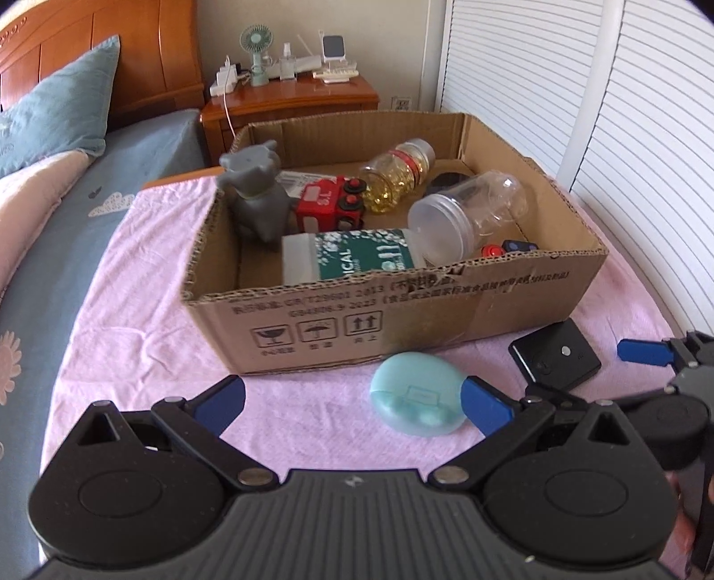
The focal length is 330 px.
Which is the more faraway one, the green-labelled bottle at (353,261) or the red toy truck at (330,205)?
The red toy truck, by depth.
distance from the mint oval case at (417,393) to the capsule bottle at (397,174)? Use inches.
Approximately 6.9 inches.
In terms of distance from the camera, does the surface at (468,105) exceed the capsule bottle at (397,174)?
yes
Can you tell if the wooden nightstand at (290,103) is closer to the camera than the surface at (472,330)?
no
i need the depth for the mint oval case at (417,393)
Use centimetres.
I'd estimate 17.3 centimetres.
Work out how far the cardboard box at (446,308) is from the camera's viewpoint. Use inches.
About 6.9 inches from the camera.
